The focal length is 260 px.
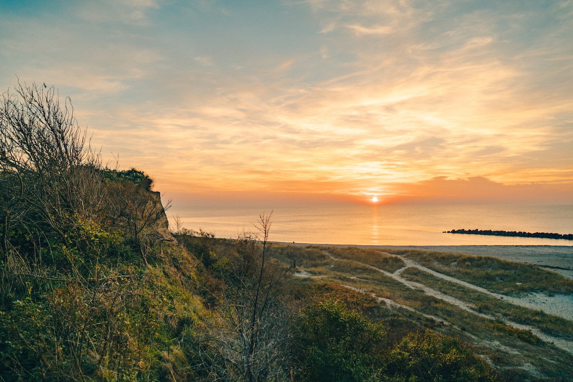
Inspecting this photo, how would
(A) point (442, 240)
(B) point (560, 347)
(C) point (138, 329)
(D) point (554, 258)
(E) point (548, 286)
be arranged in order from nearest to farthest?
1. (C) point (138, 329)
2. (B) point (560, 347)
3. (E) point (548, 286)
4. (D) point (554, 258)
5. (A) point (442, 240)

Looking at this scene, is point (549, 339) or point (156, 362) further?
point (549, 339)

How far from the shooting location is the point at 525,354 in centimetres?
1490

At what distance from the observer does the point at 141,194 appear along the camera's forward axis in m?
18.8

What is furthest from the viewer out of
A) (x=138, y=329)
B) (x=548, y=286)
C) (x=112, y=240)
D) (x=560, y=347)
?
(x=548, y=286)

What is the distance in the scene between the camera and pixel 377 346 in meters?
11.5

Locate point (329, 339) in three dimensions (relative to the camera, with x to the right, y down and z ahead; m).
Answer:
(1.77, 6.12, 10.92)

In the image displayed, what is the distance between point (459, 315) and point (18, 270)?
1017 inches

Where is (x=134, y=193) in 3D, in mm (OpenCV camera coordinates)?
(-10394, 157, 18109)

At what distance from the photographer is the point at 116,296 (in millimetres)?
6312

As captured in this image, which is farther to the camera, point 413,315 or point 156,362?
point 413,315

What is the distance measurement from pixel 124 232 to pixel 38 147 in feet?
14.0

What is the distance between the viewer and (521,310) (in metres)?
22.5

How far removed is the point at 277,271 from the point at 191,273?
10024 millimetres

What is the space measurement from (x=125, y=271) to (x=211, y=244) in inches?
515

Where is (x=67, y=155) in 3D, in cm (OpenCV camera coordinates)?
(-794, -129, 957)

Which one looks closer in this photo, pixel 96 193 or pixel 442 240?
pixel 96 193

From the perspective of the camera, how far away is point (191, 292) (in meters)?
12.9

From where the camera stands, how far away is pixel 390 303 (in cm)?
2084

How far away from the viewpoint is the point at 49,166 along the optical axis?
903cm

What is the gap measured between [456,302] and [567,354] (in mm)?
9251

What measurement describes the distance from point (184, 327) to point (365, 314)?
1274 centimetres

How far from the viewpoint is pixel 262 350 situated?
22.8 ft
